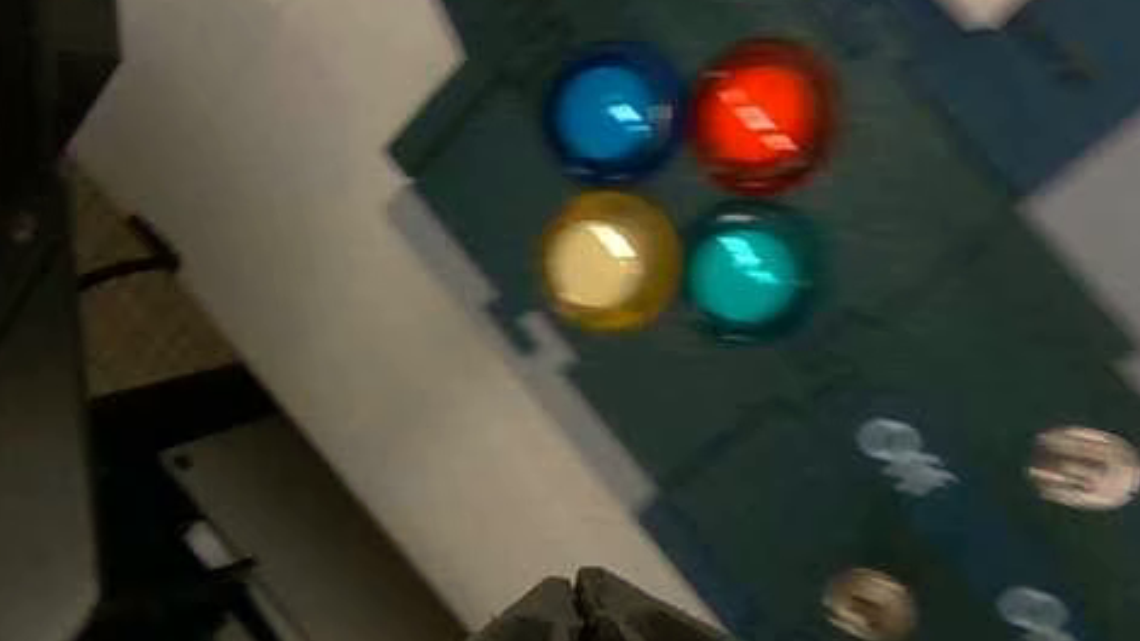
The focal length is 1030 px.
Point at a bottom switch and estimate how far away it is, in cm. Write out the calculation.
Position in the image: (872, 605)
Edge pixels: (827, 584), (914, 627)
Size in the image = sqrt((914 - 827)**2 + (627 - 584)**2) = 97 px
Physical size ~ 2.1 cm
Distance = focal length * physical size / size in the image = 1030 * 2.1 / 97 = 22.3 cm
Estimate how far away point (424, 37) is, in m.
0.34
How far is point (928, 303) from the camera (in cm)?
22.0
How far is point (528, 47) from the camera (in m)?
0.24
